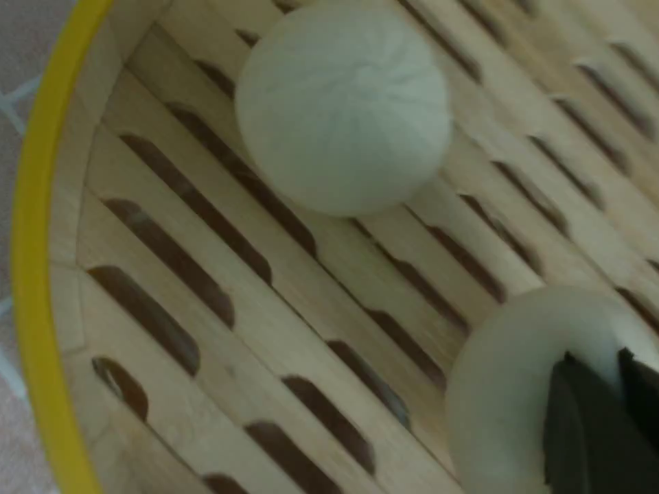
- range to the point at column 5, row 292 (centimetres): 17.5
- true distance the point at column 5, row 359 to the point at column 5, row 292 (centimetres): 1.8
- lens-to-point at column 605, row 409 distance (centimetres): 9.1
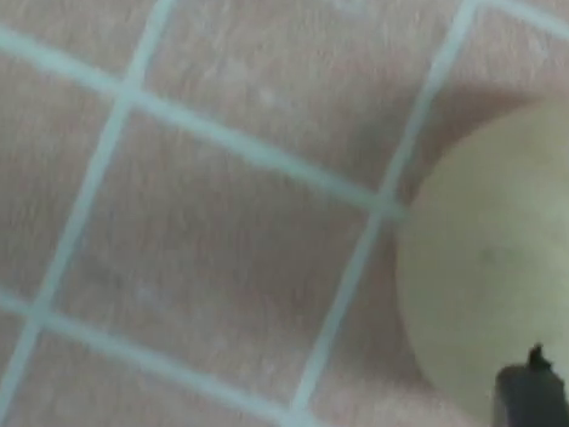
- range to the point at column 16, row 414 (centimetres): 20.2
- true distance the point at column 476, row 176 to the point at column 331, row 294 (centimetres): 4.6
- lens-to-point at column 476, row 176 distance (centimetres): 16.9
